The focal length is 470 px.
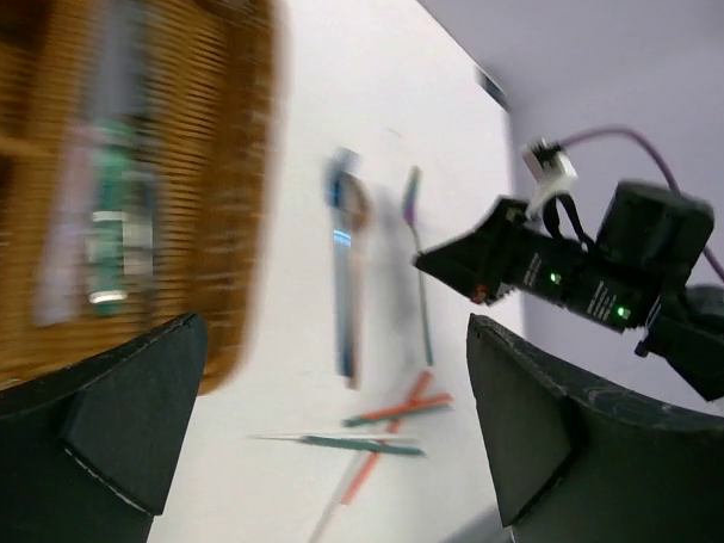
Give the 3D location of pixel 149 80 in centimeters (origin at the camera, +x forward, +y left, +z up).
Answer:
(30.2, 14.0, 12.6)

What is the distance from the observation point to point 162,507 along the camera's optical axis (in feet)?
0.385

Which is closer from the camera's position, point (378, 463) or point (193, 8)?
point (193, 8)

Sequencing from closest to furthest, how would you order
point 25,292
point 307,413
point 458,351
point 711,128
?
point 25,292 < point 307,413 < point 458,351 < point 711,128

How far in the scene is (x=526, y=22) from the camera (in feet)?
2.326

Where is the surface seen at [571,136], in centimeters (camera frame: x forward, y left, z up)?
(86.7, -38.7, 24.9)

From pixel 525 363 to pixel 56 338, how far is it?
0.245 meters

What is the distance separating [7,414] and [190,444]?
10.49 inches

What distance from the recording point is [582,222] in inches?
33.13

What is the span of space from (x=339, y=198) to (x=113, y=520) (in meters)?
0.392

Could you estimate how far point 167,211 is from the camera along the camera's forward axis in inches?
11.95

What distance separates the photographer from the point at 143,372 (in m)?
0.105

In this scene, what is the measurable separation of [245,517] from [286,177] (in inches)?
10.72

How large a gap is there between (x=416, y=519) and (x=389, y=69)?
1.711 feet

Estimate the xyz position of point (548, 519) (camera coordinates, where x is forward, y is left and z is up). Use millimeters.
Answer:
(87, -34, -46)

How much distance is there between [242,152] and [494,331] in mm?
234

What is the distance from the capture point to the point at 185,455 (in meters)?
0.305

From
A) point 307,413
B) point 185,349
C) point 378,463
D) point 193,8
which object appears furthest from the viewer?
point 378,463

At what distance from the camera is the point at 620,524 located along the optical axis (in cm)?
6.7

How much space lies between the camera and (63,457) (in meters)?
0.077

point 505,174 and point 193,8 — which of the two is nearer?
point 193,8

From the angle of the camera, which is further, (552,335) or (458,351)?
(552,335)

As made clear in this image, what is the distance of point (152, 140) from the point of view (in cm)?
30.0
